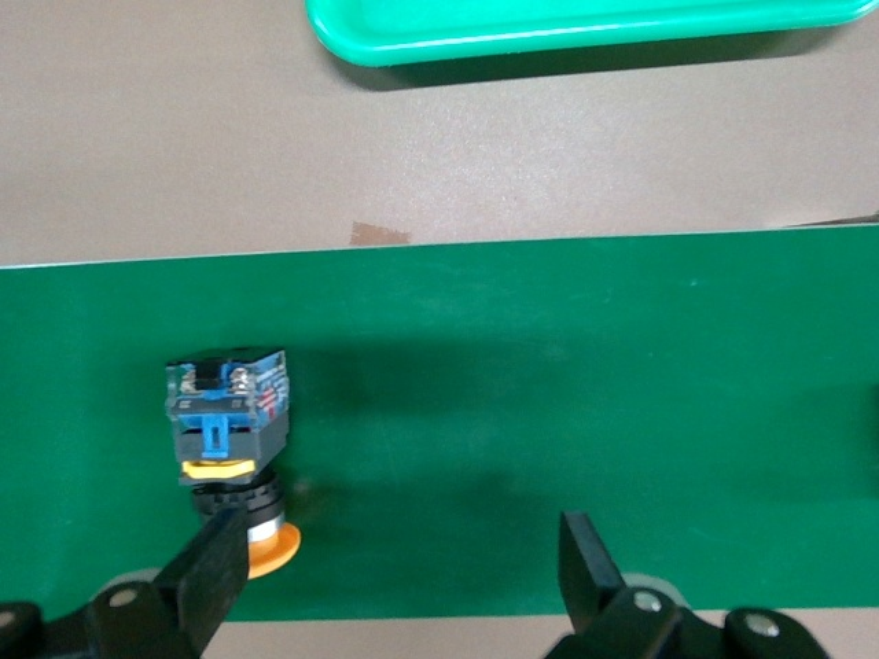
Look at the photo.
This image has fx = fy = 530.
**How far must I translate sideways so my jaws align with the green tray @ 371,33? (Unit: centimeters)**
Looks like 2.1 cm to the left.

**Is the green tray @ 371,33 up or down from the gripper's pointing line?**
Shift up.

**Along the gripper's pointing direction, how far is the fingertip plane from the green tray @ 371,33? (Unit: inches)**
About 3.8 in, forward only.

